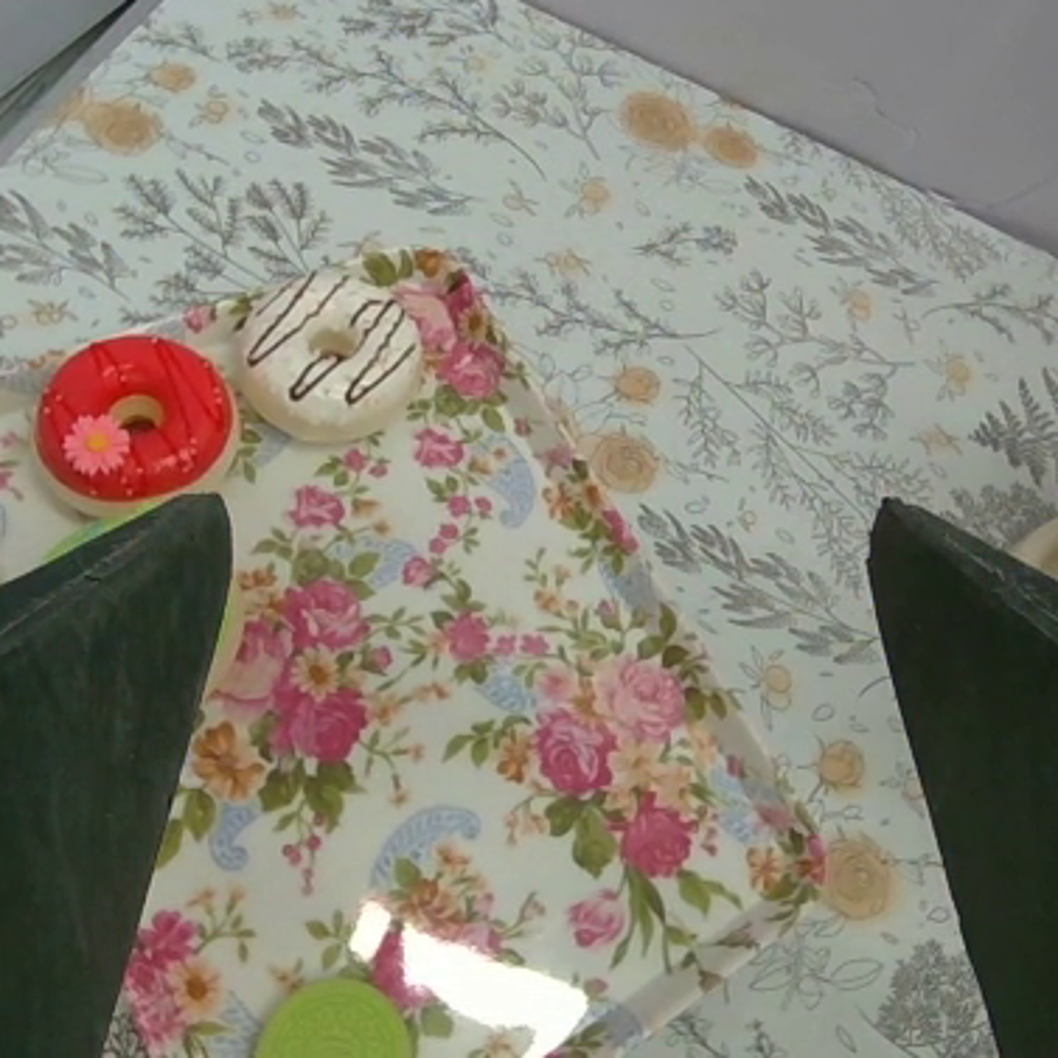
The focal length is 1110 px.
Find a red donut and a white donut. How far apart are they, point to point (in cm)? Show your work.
Red donut: pixel (138, 413), depth: about 37.9 cm
White donut: pixel (332, 349), depth: about 41.9 cm
Offset in the image plane: about 6.4 cm
Depth offset = 41.9 - 37.9 = 4.0 cm
Distance = sqrt(offset in the image plane^2 + depth offset^2) = sqrt(6.4^2 + 4.0^2) = 7.5 cm
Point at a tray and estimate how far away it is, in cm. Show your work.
Location: (481, 789)
Edge pixels: (236, 644), (760, 753)
Span in pixels = sqrt((760 - 236)^2 + (753 - 644)^2) = 535 px
Actual span: about 18.7 cm
Distance from the camera = focal length * actual span / span in pixels = 1110 * 18.7 / 535 = 38.8 cm
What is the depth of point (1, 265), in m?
0.428
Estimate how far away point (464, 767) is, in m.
0.371
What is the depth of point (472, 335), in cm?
46.0
